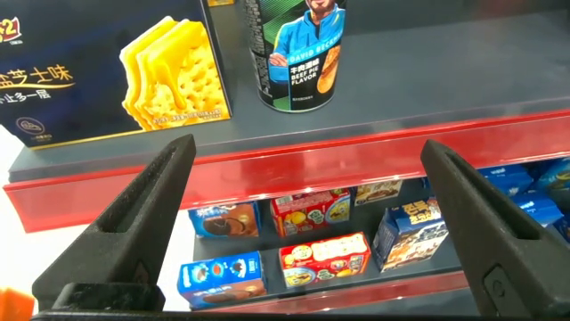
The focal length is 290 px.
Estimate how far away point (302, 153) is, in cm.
21.1
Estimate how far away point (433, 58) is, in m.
0.268
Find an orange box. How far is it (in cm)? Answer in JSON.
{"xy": [323, 259], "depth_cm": 46.0}
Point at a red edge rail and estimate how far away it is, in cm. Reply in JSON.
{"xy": [260, 174], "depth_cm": 21.5}
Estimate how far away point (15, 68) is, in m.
0.171
